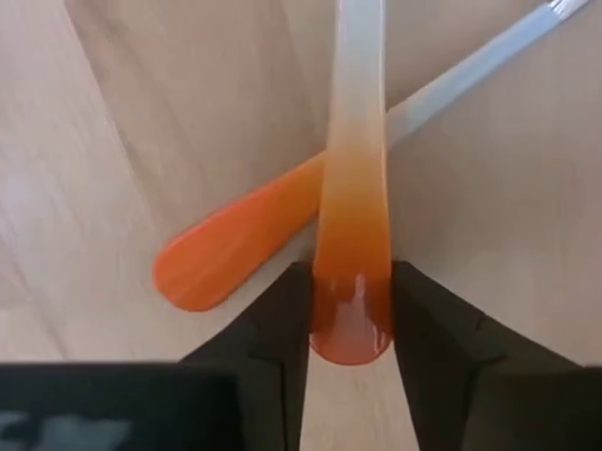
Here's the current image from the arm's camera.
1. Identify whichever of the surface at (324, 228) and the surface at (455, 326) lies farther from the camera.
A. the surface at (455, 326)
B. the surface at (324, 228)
B.
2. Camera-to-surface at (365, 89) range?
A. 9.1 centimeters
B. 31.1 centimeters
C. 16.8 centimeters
A.
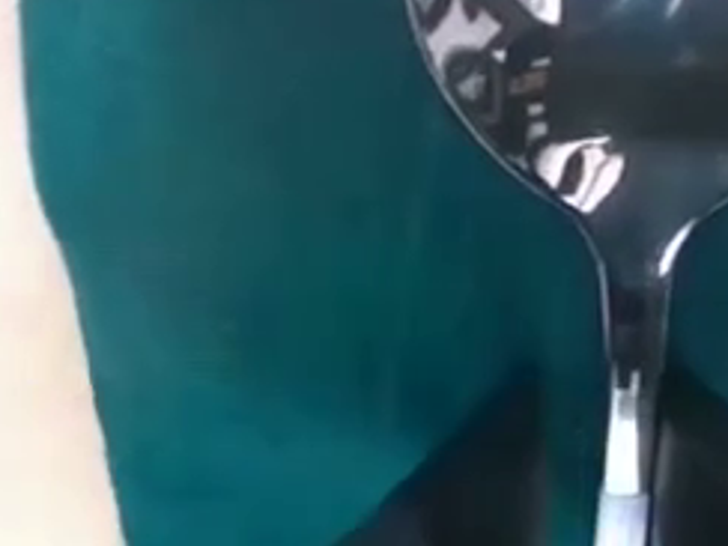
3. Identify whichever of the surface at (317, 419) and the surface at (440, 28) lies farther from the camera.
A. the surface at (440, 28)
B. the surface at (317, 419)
B.
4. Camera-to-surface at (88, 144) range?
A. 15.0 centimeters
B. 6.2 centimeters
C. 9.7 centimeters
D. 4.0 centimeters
C.
